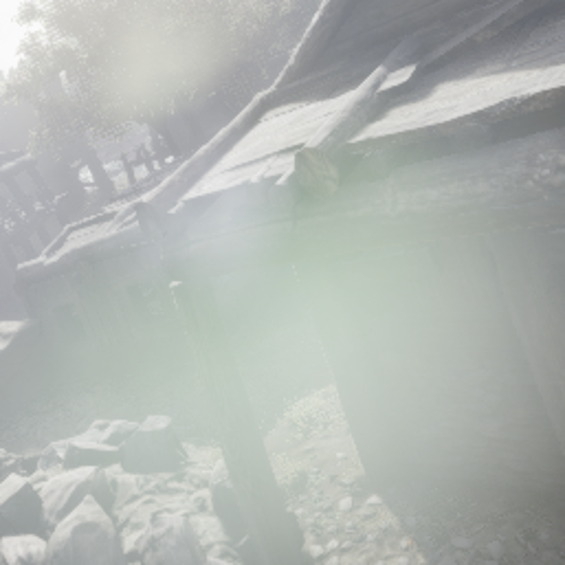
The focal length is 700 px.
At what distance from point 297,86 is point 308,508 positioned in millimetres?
5162

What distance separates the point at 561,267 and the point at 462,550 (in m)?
3.12

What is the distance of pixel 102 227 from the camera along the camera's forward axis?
17.1 m

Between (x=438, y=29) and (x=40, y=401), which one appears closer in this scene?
(x=438, y=29)

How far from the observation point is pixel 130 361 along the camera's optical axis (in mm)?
15881

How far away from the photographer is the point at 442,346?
330 inches

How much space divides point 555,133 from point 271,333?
10659mm

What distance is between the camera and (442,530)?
856 cm

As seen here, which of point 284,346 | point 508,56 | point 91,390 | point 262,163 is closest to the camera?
point 508,56

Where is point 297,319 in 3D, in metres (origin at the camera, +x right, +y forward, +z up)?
(0.23, 15.52, -0.65)

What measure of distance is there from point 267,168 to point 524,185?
240 cm

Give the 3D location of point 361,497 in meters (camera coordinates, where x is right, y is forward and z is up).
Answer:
(0.85, 9.43, -2.45)

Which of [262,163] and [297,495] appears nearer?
[262,163]

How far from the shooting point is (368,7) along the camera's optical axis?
7078 millimetres

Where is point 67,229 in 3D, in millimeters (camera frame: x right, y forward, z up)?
(-5658, 17909, 1400)

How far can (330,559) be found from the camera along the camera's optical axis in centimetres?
864

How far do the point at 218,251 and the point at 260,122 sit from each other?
2.23 m

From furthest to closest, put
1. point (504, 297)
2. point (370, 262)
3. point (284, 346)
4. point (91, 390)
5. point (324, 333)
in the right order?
point (91, 390) > point (284, 346) > point (324, 333) > point (370, 262) > point (504, 297)

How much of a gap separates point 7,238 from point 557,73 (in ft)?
78.8

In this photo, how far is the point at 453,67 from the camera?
6.09 metres

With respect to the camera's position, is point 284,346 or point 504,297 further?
point 284,346

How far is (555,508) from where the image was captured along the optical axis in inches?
330

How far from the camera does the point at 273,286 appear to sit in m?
16.4
